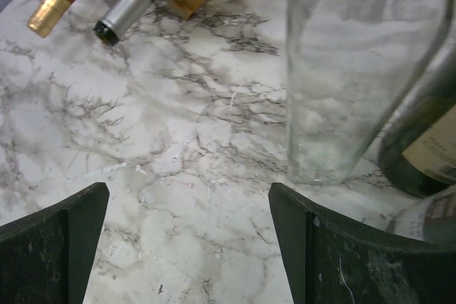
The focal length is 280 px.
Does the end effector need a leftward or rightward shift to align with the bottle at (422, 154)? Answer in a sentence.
The side of the gripper that the bottle at (422, 154) is on is the right.
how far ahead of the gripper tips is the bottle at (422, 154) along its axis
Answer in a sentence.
The bottle at (422, 154) lies ahead of the gripper tips, along the gripper axis, by 3.3cm.
